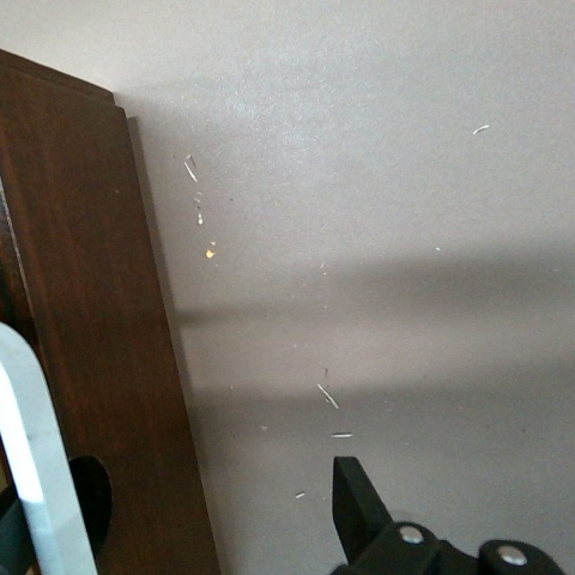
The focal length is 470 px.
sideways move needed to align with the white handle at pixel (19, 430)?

About 0.041 m to the left, I think.

